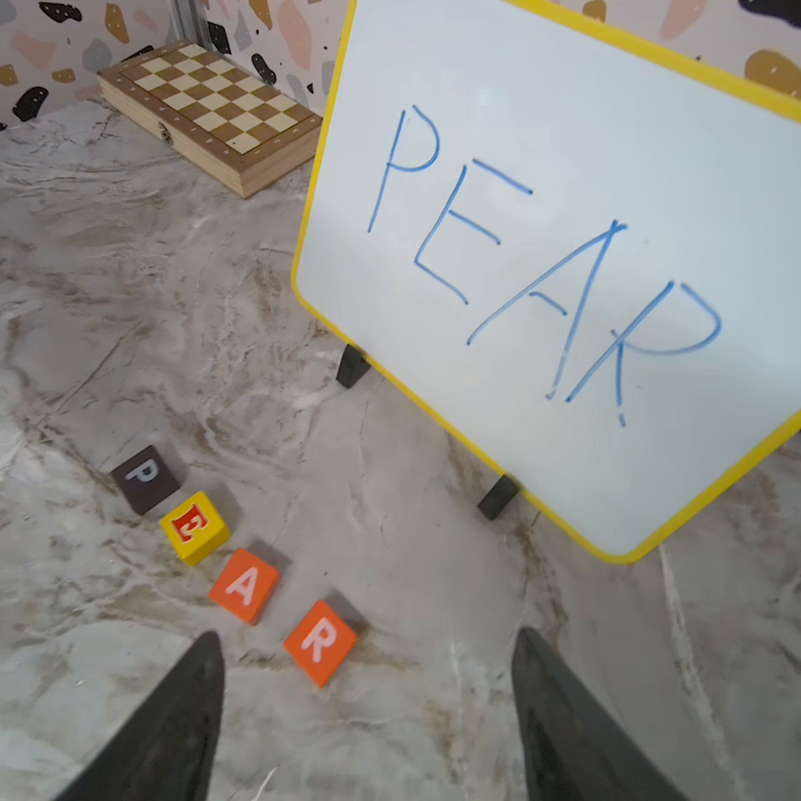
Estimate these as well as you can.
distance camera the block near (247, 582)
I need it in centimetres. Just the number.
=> 25.8
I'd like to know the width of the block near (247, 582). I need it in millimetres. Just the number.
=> 30
